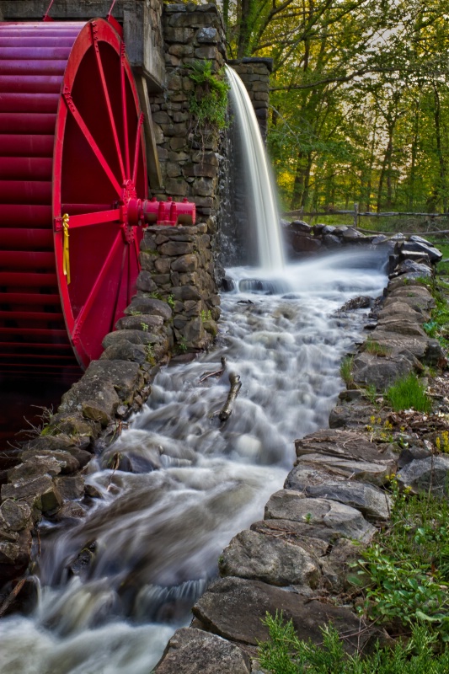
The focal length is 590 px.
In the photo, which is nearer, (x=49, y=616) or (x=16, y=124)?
(x=49, y=616)

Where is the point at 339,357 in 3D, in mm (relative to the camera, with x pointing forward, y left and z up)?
(5555, -1076, -194)

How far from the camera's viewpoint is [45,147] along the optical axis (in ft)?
14.5

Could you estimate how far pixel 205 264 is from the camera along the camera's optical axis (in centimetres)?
618

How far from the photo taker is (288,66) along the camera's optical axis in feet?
56.7

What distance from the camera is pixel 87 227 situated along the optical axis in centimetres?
661

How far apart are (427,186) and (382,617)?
21.0 meters

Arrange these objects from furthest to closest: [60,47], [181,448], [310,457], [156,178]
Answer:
[156,178]
[60,47]
[181,448]
[310,457]

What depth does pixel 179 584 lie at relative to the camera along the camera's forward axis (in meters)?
2.64

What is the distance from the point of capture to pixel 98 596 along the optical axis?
2615 mm

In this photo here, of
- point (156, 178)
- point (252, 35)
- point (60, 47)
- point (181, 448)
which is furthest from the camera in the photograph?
point (252, 35)

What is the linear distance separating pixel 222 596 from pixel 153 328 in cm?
333

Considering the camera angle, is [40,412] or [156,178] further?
[156,178]

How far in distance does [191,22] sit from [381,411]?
18.3ft

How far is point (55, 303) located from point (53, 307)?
0.20 feet

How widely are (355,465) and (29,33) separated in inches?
175

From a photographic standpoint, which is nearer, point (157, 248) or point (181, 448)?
point (181, 448)

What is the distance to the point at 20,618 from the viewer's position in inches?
100

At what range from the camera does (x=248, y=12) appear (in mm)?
14594

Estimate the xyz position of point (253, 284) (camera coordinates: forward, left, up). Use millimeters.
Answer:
(8992, -448, 800)

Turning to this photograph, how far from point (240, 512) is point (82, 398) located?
1380mm

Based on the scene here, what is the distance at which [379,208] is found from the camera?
22719 mm

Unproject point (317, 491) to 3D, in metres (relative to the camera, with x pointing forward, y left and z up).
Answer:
(2.60, -0.41, -0.68)
